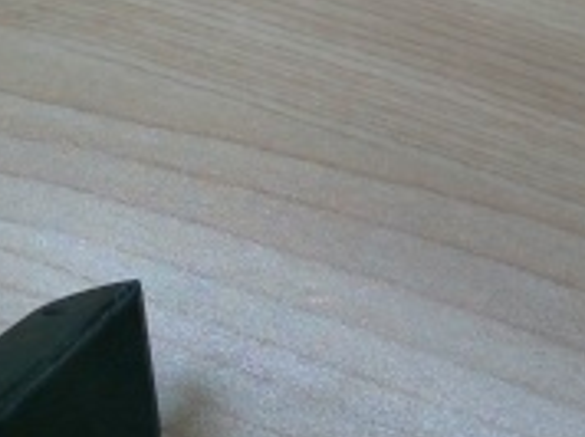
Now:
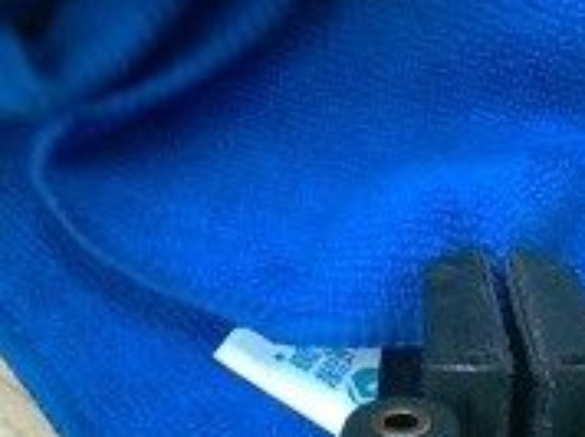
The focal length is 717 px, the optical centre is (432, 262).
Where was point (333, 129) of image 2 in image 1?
out of view
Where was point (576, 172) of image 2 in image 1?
out of view
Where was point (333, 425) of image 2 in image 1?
out of view
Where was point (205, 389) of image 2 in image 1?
out of view
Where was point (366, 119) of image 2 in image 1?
out of view
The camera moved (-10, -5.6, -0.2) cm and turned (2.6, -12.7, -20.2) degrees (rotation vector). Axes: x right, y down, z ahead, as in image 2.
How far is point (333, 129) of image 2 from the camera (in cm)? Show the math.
Match in image 1: out of view, so can't triangulate
Estimated depth ≈ 14.2 cm
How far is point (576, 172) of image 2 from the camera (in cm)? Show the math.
Match in image 1: out of view, so can't triangulate
Estimated depth ≈ 11.5 cm
